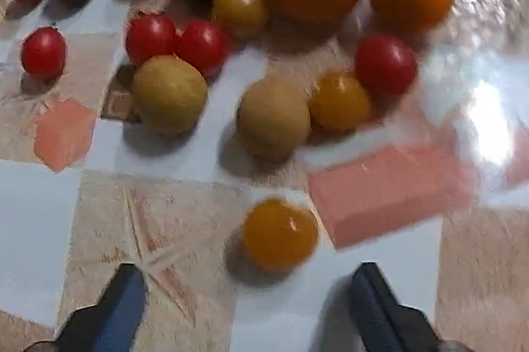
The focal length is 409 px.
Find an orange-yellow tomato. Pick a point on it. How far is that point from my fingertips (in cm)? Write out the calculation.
Where the fingertips would meet: pixel (249, 281), depth ~ 12.9 cm
Orange-yellow tomato: pixel (280, 234), depth ~ 11.4 cm
Forward = object depth - fingertip depth = 11.4 - 12.9 = -1.5 cm
Right of the fingertips ~ 0.8 cm
Down from the fingertips ~ -1.8 cm
Total distance = sqrt(forward**2 + right**2 + down**2) = sqrt((-1.5)**2 + 0.8**2 + (-1.8)**2) = 2.5 cm
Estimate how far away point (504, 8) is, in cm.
14.6
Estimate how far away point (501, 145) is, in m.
0.129
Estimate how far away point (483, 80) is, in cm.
13.7
